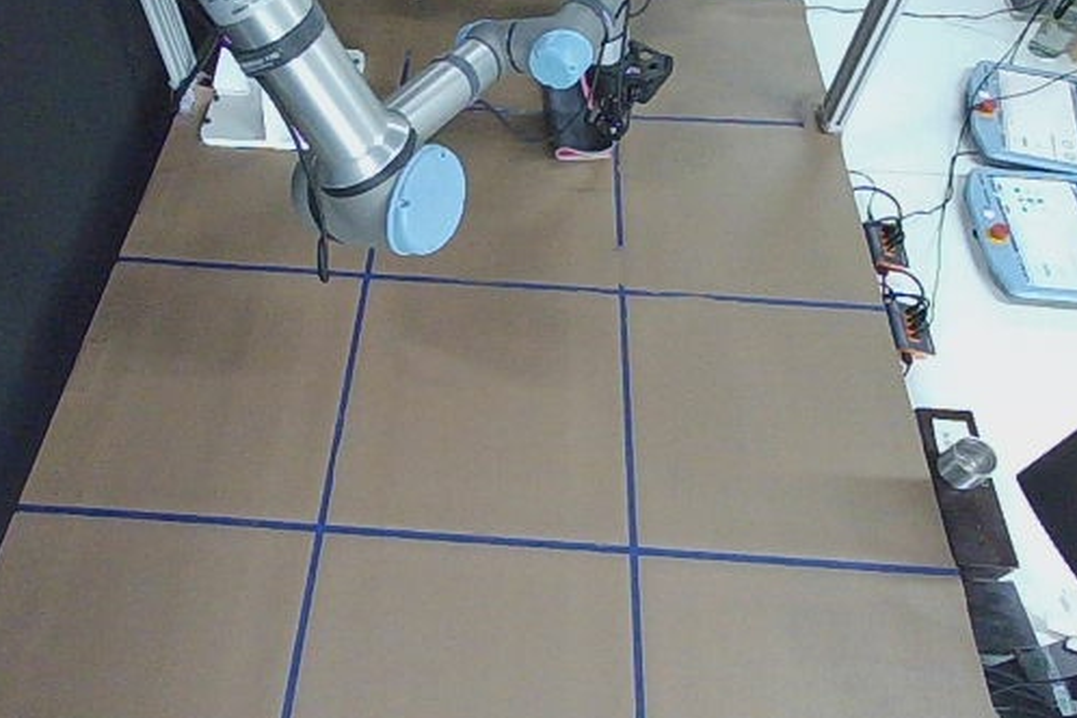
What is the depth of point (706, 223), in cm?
132.1
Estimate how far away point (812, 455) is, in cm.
108.3
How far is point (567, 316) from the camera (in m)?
1.214
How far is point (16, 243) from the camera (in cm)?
113.7
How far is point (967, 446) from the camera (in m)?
1.100
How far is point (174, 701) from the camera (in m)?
0.909
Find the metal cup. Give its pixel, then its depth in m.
(961, 466), 1.082 m
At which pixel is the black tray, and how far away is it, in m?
(974, 517), 1.071 m
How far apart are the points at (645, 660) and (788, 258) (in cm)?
67.2
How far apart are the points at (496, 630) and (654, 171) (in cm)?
81.2
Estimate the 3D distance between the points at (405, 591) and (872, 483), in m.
0.628
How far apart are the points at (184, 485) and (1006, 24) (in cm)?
195.4
